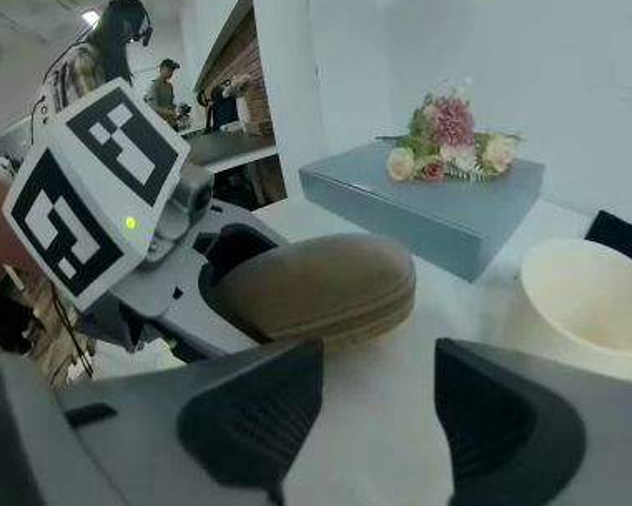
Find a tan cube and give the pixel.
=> Not in view.
